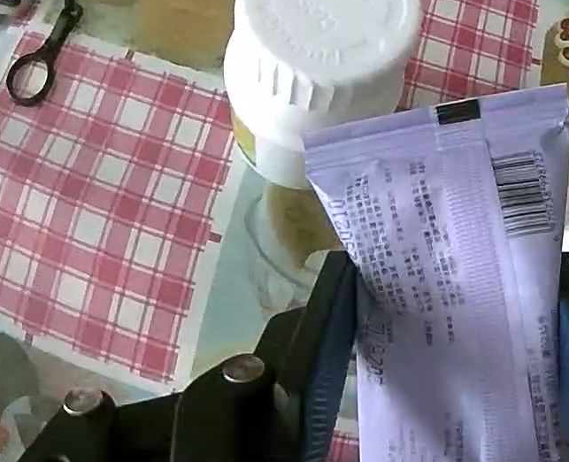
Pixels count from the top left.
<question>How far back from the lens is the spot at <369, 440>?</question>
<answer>~4.5 inches</answer>
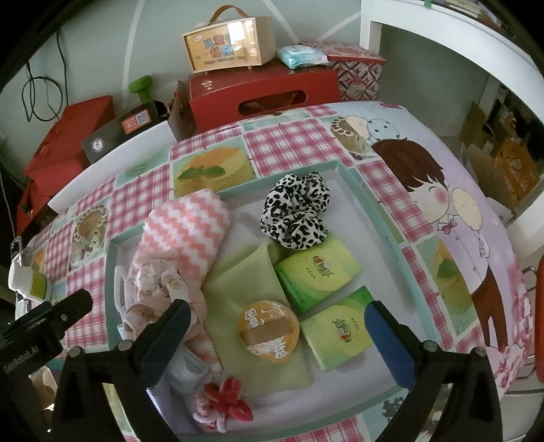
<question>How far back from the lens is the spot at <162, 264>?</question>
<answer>~5.9 inches</answer>
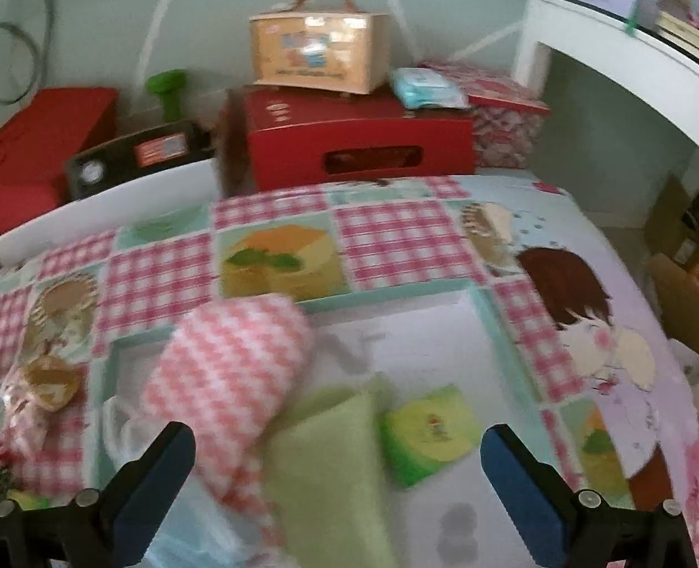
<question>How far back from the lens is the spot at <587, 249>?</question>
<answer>~13.0 inches</answer>
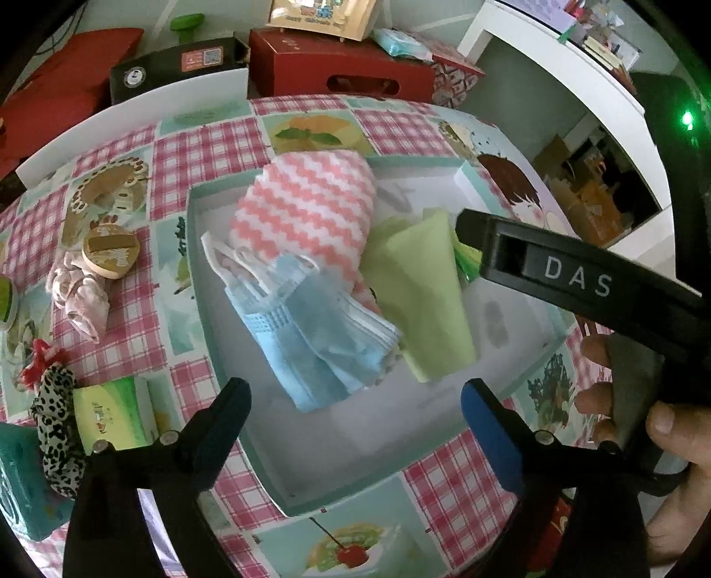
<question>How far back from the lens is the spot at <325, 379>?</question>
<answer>~5.8 inches</answer>
